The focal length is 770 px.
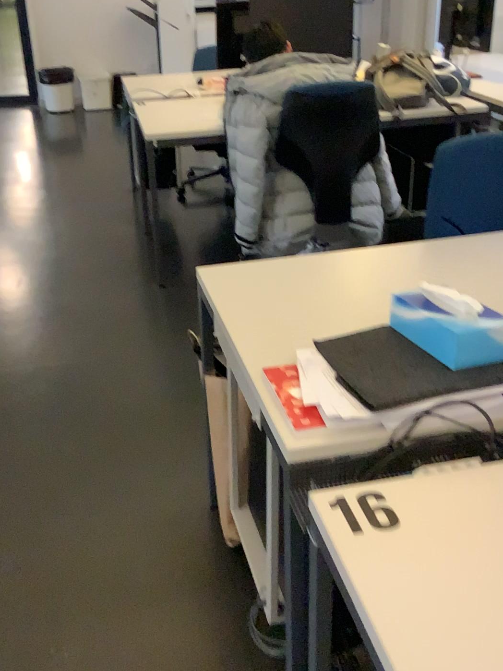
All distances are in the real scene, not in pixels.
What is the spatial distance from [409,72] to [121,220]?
180cm

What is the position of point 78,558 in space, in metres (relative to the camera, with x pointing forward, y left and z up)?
(2.03, 0.46, -0.59)

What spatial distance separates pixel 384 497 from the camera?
111 cm

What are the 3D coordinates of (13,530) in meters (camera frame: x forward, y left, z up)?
(2.13, 0.66, -0.54)

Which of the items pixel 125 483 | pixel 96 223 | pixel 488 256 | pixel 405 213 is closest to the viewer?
pixel 488 256

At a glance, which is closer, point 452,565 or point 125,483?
point 452,565

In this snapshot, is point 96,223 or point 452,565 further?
point 96,223

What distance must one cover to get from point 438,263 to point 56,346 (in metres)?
1.79

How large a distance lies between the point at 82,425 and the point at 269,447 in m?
1.30

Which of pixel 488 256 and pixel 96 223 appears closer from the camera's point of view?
pixel 488 256

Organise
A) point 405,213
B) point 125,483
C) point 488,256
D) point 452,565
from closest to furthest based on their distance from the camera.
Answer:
point 452,565 < point 488,256 < point 125,483 < point 405,213

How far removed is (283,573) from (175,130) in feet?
8.07

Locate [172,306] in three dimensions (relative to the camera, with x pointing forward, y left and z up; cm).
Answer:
(341, 36, 13)

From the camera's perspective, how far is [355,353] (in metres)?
1.41

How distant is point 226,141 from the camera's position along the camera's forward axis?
3.21 meters

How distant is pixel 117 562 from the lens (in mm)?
2021

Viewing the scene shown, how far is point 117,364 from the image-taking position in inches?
117

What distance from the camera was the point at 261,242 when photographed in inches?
130

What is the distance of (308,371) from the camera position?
1.37 meters

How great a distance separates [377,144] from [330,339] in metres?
1.91

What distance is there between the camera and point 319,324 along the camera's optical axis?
1.59 meters

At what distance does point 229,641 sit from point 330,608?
0.64m

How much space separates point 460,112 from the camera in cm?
376
